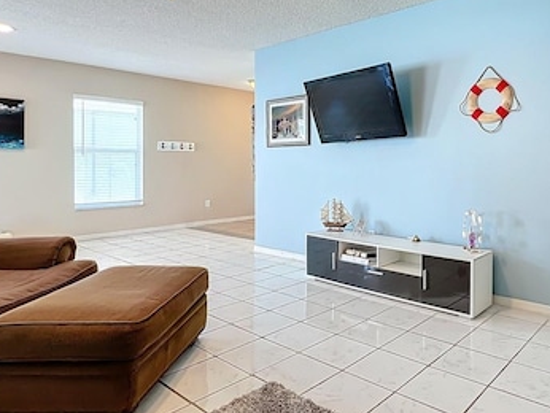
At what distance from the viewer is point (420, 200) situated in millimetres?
3318

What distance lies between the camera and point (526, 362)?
80.0 inches

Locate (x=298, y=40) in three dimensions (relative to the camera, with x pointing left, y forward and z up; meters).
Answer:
(-0.29, 4.33, 1.84)

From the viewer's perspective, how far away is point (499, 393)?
1806 mm

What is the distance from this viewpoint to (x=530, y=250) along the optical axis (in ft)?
8.60

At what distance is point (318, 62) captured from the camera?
4.13m

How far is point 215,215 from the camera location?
7.61 metres

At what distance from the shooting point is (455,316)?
2729 mm

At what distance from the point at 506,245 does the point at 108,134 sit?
5730 mm

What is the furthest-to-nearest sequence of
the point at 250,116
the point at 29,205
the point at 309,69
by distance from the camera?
the point at 250,116, the point at 29,205, the point at 309,69

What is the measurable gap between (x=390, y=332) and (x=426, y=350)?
322mm

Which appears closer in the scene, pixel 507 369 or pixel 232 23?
pixel 507 369

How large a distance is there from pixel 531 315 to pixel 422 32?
7.84 feet

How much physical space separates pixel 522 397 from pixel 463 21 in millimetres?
2619

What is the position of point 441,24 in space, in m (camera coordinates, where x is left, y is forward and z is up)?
(-1.38, 3.00, 1.51)

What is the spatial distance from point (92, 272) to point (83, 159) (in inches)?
156

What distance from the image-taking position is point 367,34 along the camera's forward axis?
141 inches

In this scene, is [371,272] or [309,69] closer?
[371,272]

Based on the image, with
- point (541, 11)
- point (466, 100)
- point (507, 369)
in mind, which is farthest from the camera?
point (466, 100)

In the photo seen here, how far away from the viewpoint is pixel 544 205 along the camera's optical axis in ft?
8.28

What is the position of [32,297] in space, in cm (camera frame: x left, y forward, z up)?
(114, 234, -42)

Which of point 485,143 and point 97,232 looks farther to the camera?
point 97,232

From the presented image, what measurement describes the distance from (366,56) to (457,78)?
0.99 meters
